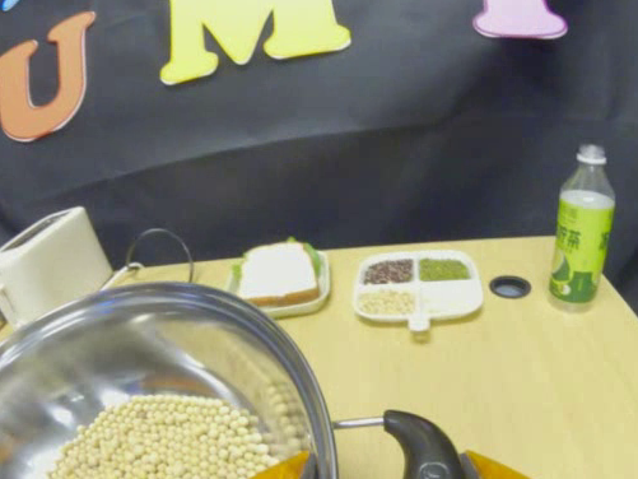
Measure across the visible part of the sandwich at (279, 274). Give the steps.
Real size ≈ 12.6 cm
Edge pixels: (234, 283), (323, 266)
Size in the image = sqrt((323 - 234)^2 + (283 - 266)^2) = 91 px
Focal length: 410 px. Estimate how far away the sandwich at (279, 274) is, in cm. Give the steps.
Depth = focal length * real size / size in the image = 410 * 12.6 / 91 = 56.8 cm
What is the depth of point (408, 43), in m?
0.572
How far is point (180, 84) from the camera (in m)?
0.598
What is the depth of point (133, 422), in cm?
20.9
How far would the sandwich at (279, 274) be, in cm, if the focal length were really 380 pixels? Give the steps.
Depth = focal length * real size / size in the image = 380 * 12.6 / 91 = 52.6 cm
